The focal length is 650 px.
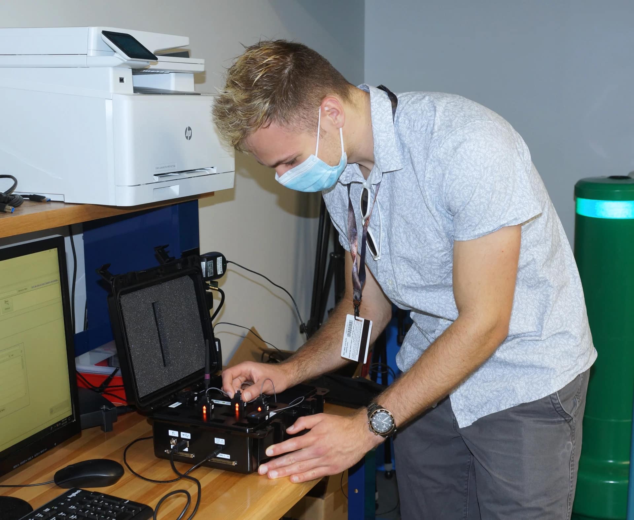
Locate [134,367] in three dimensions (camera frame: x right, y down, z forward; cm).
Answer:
(-38, 22, 136)

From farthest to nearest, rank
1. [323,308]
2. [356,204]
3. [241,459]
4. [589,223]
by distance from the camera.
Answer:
[323,308]
[589,223]
[356,204]
[241,459]

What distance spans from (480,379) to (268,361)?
1.03m

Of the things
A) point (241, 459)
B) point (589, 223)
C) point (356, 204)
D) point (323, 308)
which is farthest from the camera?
point (323, 308)

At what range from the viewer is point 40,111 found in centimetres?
128

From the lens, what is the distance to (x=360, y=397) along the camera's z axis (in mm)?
1697

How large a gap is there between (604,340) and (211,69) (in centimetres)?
169

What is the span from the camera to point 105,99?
1241 millimetres

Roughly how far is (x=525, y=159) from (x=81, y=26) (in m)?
0.99

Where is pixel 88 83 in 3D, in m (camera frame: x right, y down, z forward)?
(-0.44, -0.34, 1.25)

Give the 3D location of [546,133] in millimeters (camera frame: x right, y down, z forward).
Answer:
(1184, -650, 3361)

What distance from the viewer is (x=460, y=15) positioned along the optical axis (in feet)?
11.3

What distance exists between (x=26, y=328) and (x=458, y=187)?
844mm

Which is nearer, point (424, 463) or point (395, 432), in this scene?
point (395, 432)

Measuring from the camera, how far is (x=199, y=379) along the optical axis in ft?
5.05

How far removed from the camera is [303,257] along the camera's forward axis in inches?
117

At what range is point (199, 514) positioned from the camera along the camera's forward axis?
1.12 meters

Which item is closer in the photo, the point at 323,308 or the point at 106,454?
the point at 106,454

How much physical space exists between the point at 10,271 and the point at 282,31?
5.71 feet

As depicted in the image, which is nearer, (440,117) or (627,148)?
(440,117)

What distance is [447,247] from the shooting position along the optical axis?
4.35 ft

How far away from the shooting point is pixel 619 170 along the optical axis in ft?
10.7

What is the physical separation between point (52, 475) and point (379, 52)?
2952 millimetres
